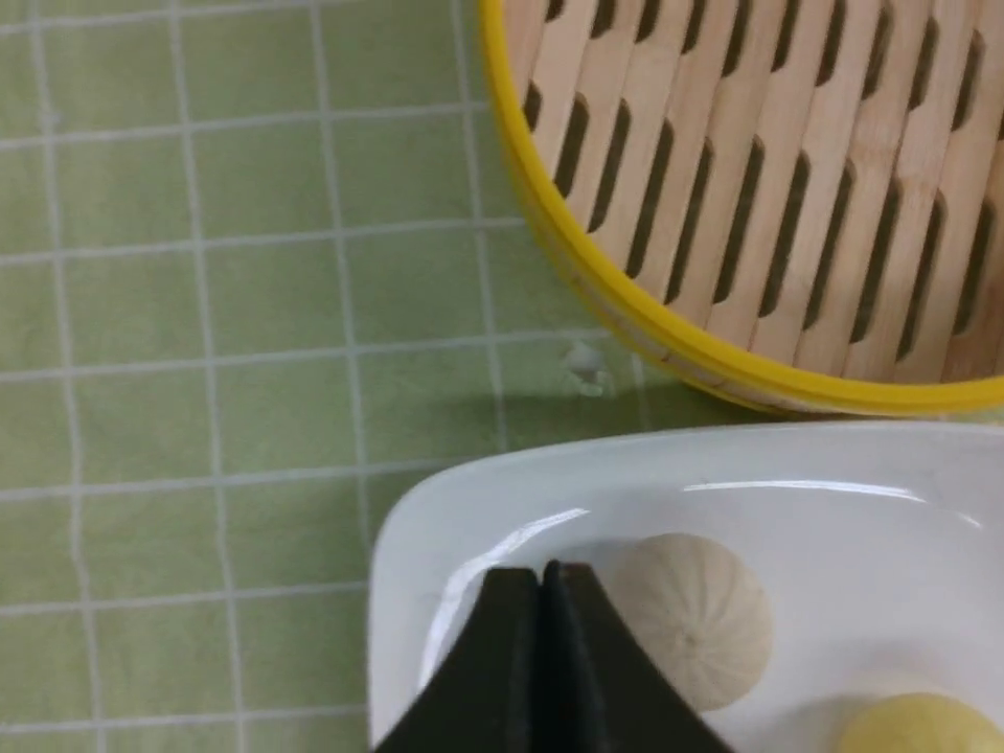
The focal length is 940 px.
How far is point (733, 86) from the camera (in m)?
0.29
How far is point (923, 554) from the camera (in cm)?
29.7
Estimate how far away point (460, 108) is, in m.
0.32
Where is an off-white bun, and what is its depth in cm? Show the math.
Location: (702, 617)
Edges: (648, 539), (751, 688)
Size in the image = √((751 − 648)² + (688 − 539)²) = 181 px
True size ≈ 5.0 cm
Distance from the camera = focal length × true size / size in the image = 940 × 5.0 / 181 = 26.0 cm
